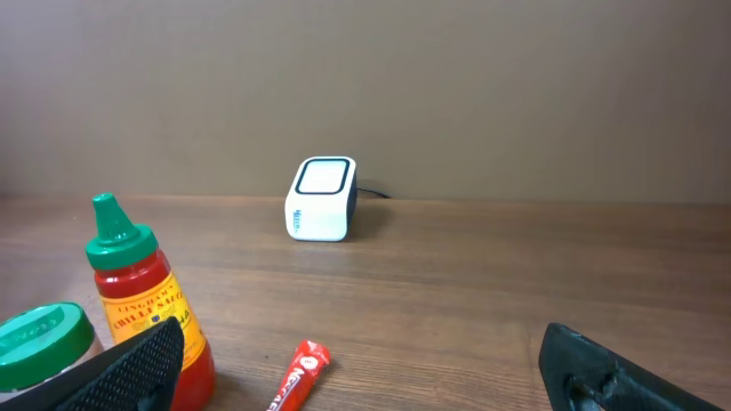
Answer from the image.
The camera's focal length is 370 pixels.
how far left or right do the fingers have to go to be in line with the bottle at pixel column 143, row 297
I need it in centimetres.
left: 14.5
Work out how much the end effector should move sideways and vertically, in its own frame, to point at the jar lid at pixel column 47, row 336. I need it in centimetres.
left: 22.6, then down: 12.4
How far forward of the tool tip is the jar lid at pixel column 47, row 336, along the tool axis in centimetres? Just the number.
12.6
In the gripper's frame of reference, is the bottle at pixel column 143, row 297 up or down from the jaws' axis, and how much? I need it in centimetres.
down: 8.5
